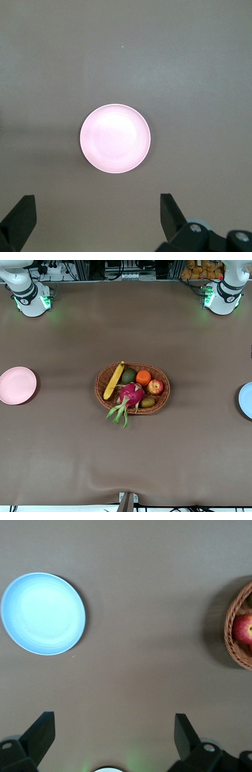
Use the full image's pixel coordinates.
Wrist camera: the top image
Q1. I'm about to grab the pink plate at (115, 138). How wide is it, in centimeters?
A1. about 19.7 centimeters

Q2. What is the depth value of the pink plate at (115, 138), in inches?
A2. about 23.8 inches

